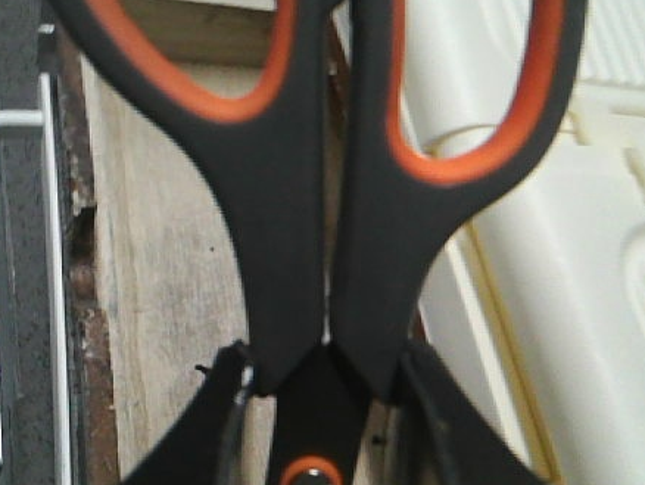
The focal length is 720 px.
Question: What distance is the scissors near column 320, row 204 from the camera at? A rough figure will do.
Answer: I'd estimate 4 inches.

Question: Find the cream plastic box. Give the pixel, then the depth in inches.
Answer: column 639, row 158, 10 inches

